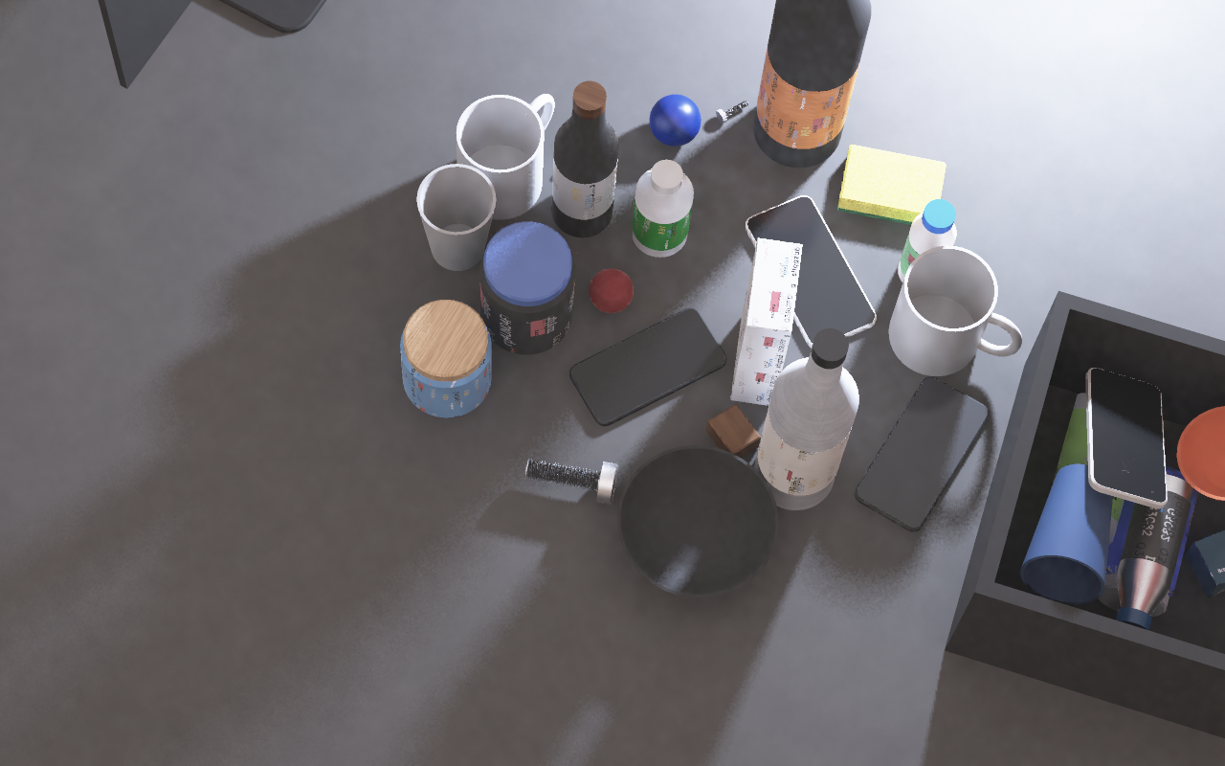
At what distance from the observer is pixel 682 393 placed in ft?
8.460

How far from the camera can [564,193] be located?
256.5 centimetres

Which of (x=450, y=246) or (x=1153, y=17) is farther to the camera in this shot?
(x=1153, y=17)

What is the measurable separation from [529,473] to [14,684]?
19.76 inches

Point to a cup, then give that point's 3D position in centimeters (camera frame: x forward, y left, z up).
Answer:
[456, 214], at (261.9, 15.0, 16.2)

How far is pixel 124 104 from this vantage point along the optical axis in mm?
2673

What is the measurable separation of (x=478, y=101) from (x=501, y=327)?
220mm

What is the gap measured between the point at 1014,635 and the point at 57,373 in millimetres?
921

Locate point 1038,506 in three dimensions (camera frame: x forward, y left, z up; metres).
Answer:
(2.546, -0.399, -0.116)

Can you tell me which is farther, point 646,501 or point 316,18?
point 316,18

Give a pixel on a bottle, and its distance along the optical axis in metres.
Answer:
(1151, 553), 2.405 metres

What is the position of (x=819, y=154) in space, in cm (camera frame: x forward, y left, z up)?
(265.9, -20.3, 22.3)

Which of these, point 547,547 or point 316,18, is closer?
point 547,547

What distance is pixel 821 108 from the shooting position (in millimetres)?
2566

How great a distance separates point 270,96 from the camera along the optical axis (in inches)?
105.64

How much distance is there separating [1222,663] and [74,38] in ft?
4.141

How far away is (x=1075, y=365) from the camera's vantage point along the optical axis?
2.540 meters

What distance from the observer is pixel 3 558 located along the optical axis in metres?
2.489

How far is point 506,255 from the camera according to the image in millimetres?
2491
